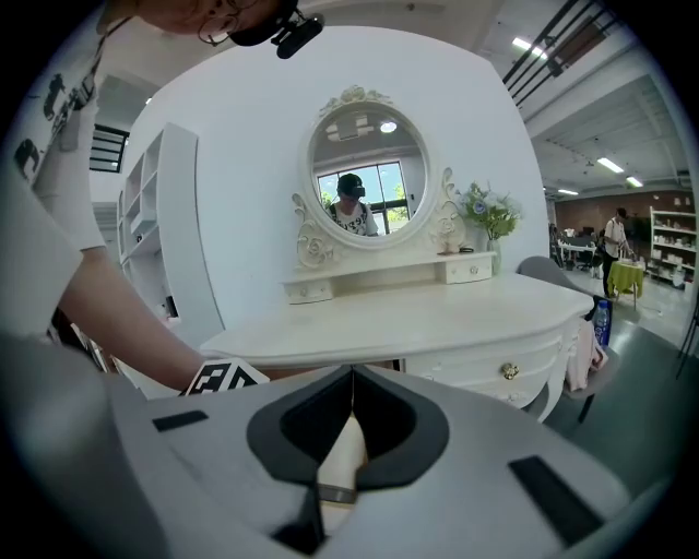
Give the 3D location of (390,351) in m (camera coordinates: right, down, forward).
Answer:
(0.060, 0.108, 0.246)

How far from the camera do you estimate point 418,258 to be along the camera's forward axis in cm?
55.8

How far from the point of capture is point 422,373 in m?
0.259

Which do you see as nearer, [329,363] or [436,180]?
[329,363]

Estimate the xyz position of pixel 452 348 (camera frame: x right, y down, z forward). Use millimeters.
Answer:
(159, 105, 228)

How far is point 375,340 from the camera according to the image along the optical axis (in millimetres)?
273

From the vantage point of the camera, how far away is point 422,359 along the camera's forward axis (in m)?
0.247

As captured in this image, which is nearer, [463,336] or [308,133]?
[463,336]

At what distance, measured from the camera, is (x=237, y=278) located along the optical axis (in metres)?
0.749

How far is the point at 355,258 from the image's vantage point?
61.5 centimetres

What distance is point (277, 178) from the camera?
1.962 feet

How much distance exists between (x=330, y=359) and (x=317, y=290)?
0.315m

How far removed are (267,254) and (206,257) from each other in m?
0.448

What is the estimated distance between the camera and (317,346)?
280mm

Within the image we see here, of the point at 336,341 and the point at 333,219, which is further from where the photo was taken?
the point at 333,219

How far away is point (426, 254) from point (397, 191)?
0.884 feet

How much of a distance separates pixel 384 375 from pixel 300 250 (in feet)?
2.031
